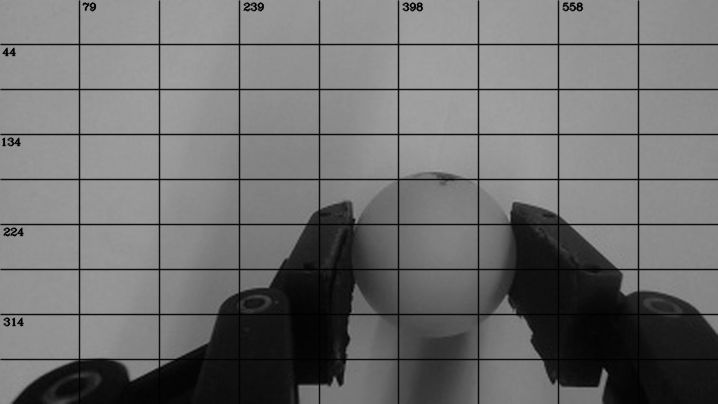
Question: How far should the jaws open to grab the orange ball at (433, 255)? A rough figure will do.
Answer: 3cm

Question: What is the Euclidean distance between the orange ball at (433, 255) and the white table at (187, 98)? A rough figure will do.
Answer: 14cm

